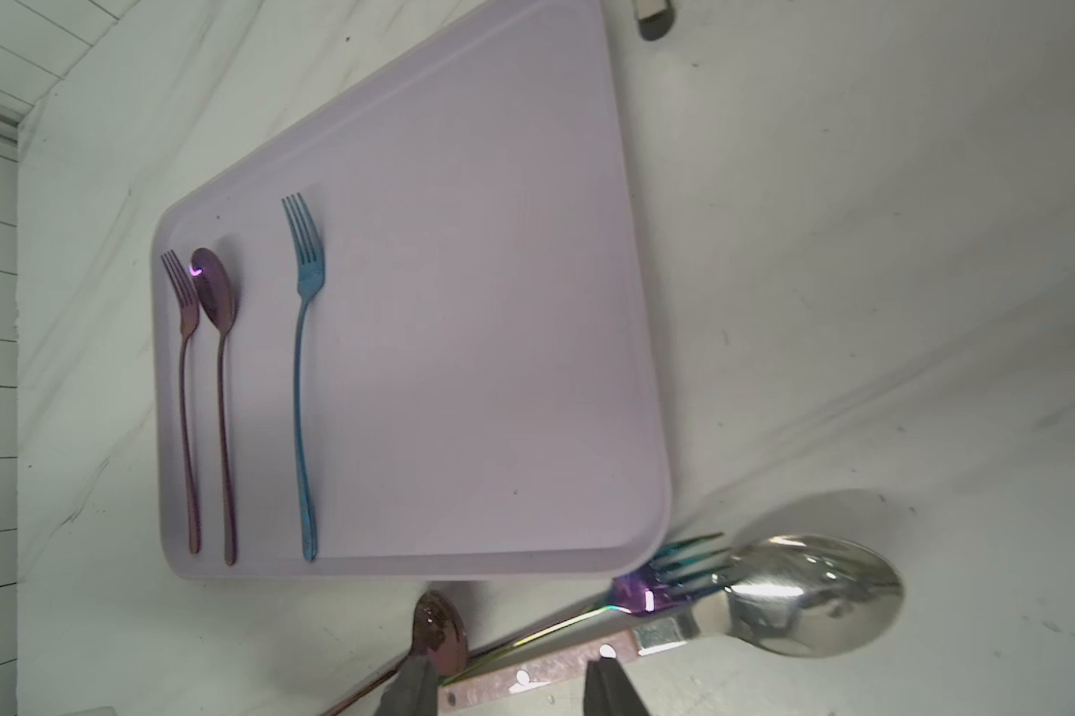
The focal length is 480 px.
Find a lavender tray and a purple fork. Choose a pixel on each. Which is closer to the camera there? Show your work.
Lavender tray: pixel (474, 314), depth ≈ 25.5 cm
Purple fork: pixel (179, 276), depth ≈ 38.7 cm
Compare the depths: 25.5 < 38.7
Answer: lavender tray
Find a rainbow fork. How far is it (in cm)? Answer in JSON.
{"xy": [636, 592], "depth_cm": 20.7}
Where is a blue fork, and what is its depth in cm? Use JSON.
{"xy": [309, 276], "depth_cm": 31.6}
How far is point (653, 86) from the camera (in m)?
0.216
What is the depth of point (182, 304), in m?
0.386
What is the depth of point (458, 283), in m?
0.261
